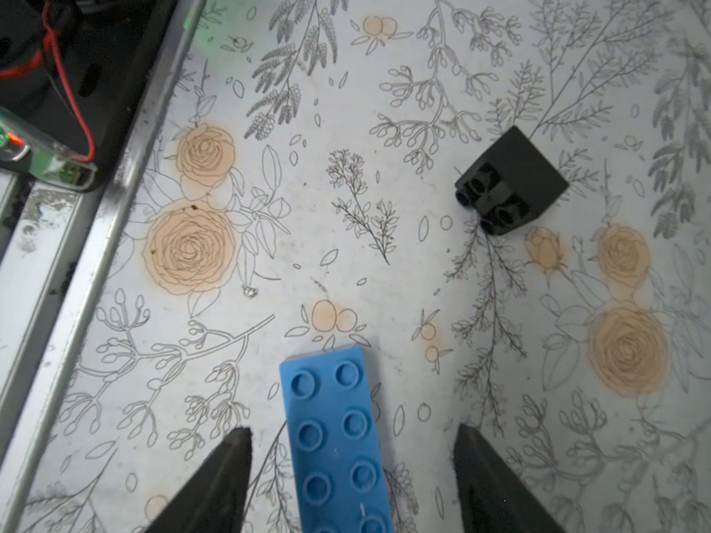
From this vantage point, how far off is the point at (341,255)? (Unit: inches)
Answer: 6.0
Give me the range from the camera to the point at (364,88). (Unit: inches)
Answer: 6.5
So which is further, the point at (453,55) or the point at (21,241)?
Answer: point at (453,55)
